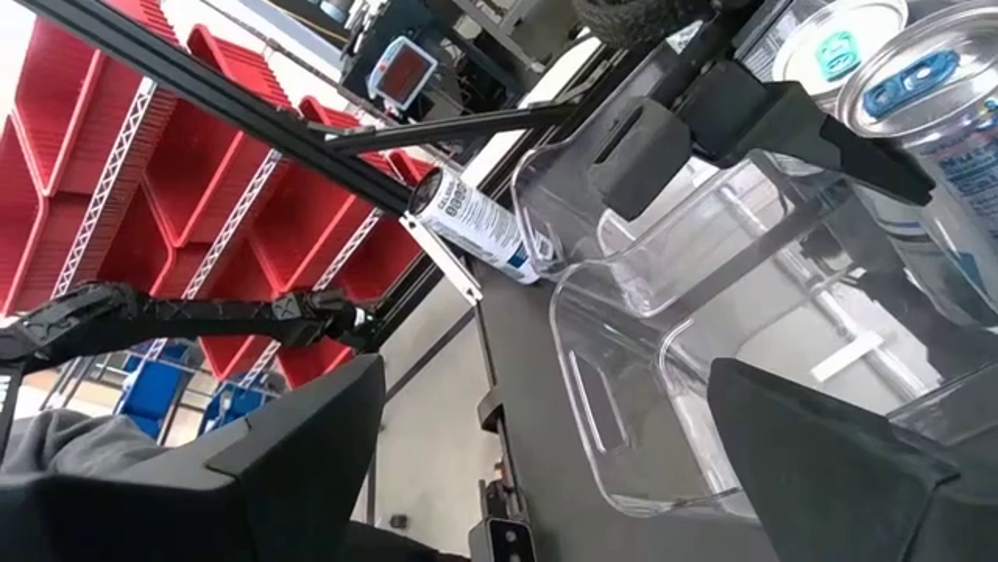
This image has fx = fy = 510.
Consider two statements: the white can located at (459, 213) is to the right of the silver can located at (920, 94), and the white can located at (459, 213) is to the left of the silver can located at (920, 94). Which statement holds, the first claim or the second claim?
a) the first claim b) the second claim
b) the second claim
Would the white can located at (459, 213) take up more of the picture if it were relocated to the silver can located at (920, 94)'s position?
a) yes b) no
a) yes
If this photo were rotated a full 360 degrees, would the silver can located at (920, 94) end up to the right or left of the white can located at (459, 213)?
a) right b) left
a) right
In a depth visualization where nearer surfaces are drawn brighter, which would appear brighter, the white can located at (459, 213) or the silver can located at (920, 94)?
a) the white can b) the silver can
b) the silver can
